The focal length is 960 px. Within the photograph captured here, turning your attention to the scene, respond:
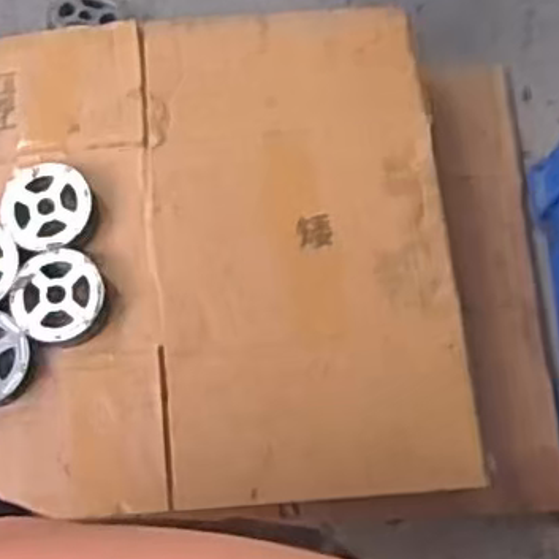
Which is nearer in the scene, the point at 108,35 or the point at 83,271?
the point at 83,271

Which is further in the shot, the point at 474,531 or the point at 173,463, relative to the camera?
the point at 474,531

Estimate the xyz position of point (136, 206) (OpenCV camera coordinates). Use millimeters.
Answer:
(-123, -63, 827)

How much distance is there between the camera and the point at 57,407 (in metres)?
0.779

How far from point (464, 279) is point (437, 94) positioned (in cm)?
20.2

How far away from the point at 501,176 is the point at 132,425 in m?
0.446

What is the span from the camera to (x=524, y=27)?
3.459 feet

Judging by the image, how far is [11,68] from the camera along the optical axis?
0.880m

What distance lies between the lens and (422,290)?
0.829 meters

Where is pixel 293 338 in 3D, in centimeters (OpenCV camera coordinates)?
(1.2, 4.9, 81.4)

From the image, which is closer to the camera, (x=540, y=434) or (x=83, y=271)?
(x=83, y=271)

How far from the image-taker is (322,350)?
81.4 cm

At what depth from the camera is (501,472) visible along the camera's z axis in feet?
2.862

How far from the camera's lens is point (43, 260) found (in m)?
0.790

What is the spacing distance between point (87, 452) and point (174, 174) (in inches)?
9.92

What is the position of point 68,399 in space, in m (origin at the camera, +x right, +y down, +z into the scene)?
(-0.173, 0.099, 0.780)

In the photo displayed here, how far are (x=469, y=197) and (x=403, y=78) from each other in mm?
140

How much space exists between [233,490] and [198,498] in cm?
2.8

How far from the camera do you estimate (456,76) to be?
1010mm

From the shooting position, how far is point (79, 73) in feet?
2.862

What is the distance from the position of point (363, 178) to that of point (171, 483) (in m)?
0.312
